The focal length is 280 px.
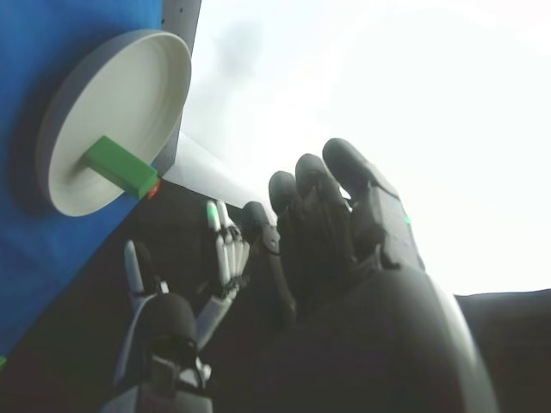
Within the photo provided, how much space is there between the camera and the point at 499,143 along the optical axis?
0.397 m

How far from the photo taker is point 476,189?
18.45 inches

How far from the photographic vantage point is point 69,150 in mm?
253

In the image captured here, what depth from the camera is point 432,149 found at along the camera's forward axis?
428mm

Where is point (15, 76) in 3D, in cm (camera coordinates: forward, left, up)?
(17.1, 17.4, 9.0)

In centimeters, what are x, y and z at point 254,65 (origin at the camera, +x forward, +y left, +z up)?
(38.0, 5.4, 20.7)

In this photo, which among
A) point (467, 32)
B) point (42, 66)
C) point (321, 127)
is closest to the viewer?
point (42, 66)

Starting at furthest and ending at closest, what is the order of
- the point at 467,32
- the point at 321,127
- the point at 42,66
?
1. the point at 321,127
2. the point at 467,32
3. the point at 42,66

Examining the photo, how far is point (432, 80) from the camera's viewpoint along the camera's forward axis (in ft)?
1.156

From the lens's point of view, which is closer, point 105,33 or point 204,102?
point 105,33

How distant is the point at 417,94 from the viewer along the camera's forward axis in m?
0.369

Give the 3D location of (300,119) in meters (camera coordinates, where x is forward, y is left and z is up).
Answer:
(0.434, -0.009, 0.155)

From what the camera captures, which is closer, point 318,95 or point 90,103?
point 90,103

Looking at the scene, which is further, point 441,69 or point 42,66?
point 441,69

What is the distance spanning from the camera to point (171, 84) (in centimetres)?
33.1

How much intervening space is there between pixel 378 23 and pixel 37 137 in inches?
13.62

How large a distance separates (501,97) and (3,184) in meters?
0.515

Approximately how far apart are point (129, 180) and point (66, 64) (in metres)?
0.111

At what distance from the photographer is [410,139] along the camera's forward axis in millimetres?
423

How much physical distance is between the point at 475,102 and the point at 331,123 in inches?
7.47

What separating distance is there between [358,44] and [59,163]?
33.6cm

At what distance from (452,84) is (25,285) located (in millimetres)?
551

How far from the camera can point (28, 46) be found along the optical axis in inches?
6.58
